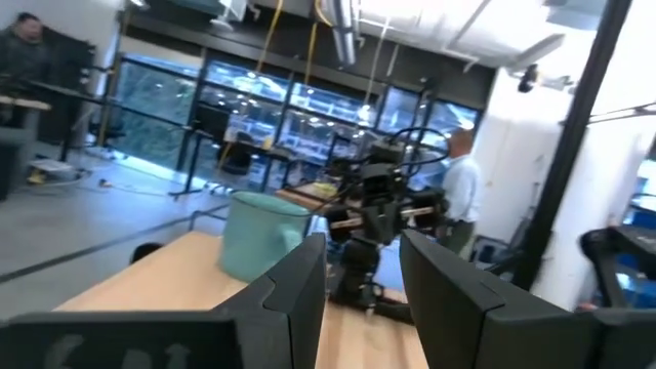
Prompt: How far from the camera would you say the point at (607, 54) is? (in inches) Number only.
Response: 26.5

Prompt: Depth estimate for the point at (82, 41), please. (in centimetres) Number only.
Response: 366.3

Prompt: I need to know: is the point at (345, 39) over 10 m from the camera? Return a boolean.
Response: false

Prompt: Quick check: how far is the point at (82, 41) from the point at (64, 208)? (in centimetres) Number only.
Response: 209.7

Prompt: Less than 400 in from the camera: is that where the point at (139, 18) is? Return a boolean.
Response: true

